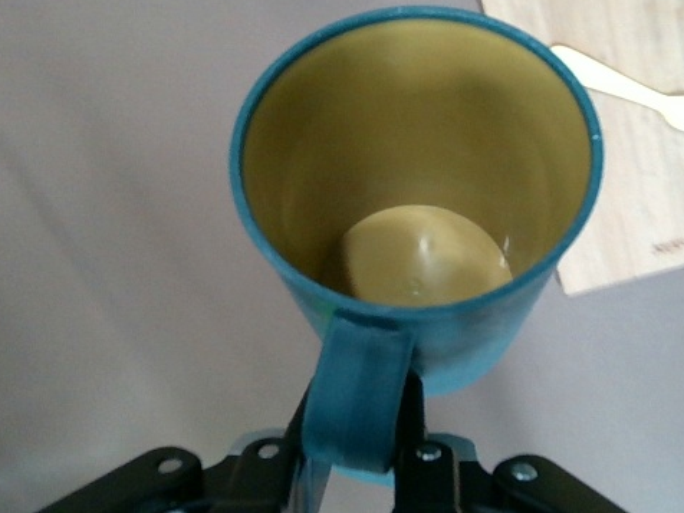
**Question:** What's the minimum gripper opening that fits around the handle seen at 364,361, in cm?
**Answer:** Approx. 1.8 cm.

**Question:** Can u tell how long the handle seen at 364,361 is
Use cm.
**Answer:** Approx. 2.8 cm.

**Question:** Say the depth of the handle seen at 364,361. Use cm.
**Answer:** Approx. 11.2 cm.

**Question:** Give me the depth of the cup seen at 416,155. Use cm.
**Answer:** Approx. 18.3 cm.

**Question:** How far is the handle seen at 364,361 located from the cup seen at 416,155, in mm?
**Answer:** Approx. 87 mm.

